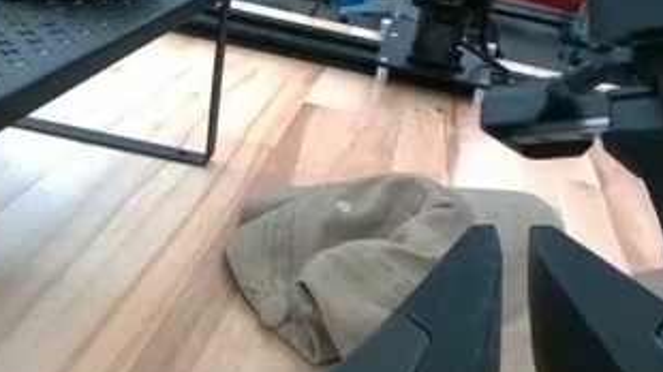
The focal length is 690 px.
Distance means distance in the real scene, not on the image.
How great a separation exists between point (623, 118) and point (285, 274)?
20.2 cm

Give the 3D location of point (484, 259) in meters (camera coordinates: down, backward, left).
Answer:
(0.010, -0.088, -0.020)

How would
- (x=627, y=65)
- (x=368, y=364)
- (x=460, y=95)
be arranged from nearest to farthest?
(x=368, y=364) → (x=627, y=65) → (x=460, y=95)

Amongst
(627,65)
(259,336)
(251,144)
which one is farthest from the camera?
(251,144)

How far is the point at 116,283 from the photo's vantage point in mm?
382

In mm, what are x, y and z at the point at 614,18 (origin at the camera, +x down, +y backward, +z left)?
(-54, -209, -91)

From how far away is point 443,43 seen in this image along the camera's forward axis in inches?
28.73

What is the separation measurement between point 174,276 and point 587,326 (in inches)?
13.49

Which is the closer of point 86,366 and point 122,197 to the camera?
point 86,366

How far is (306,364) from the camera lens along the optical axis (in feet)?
1.139

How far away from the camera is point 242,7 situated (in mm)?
841

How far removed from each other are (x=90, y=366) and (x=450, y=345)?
0.957 ft

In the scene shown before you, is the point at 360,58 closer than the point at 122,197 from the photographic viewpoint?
No

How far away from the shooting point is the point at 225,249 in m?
0.406

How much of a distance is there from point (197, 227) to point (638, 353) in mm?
393

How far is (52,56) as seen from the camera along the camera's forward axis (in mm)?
277

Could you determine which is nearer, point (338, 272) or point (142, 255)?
point (338, 272)

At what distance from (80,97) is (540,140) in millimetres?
403

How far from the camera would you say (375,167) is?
1.818 feet

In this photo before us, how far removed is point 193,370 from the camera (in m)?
0.334

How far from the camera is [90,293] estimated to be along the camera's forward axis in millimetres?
373

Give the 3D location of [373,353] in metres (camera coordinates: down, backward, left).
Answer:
(0.016, -0.067, -0.004)
